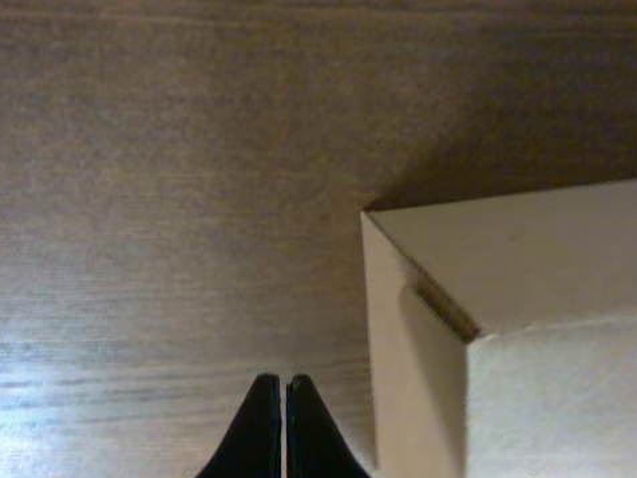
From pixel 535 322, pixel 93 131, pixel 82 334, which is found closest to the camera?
pixel 535 322

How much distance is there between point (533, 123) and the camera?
175mm

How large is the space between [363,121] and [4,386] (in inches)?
7.59

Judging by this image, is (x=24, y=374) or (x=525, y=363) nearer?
(x=525, y=363)

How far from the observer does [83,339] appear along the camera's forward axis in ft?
0.594

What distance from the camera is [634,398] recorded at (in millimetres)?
87

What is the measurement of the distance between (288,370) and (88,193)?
0.368ft

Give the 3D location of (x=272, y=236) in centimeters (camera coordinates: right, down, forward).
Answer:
(-1.9, -0.1, 17.7)

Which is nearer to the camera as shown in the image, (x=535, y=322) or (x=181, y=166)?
(x=535, y=322)

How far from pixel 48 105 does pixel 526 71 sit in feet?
0.591

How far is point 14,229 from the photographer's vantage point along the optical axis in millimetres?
166

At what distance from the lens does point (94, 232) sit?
16.9cm

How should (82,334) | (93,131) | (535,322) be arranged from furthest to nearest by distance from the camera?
(82,334) > (93,131) > (535,322)

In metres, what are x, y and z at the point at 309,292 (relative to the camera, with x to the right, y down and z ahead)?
(-0.004, 0.023, 0.185)

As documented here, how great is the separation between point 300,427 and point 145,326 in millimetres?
135

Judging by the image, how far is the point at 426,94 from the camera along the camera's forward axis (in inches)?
6.61

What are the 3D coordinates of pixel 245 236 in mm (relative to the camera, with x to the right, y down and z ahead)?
(-30, -1, 176)

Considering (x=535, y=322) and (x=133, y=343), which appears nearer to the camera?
(x=535, y=322)

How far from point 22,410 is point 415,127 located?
0.211m

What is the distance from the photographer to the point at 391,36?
0.161 m

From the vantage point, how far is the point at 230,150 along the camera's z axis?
0.166 m

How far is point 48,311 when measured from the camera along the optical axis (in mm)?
176

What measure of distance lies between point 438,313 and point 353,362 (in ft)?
0.346
